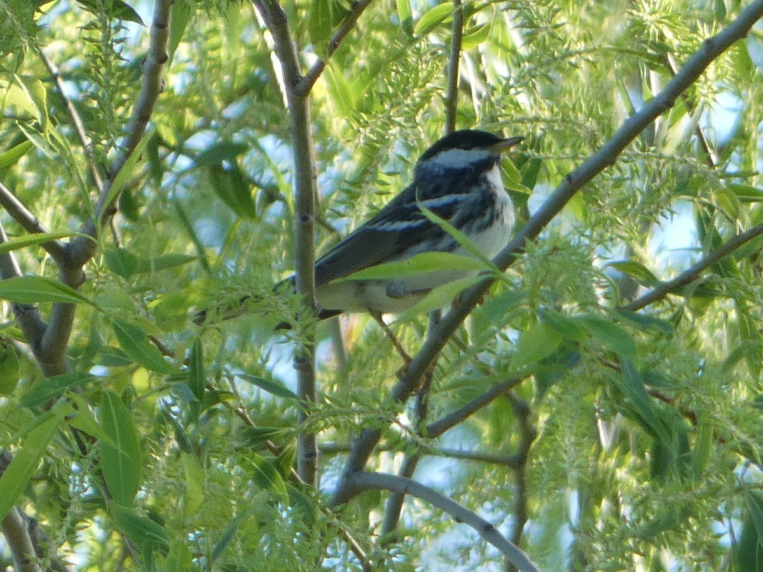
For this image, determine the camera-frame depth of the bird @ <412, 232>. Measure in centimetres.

Depth: 53.5 cm.

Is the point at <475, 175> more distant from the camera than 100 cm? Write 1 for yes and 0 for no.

0

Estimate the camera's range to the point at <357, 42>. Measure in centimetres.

The depth is 43.5 cm.

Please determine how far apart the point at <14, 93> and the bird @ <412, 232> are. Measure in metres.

Best guess: 0.233 m.

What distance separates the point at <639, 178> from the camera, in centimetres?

The camera is 33.8 cm from the point at <639, 178>.

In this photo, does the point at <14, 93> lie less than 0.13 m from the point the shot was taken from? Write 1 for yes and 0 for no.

0

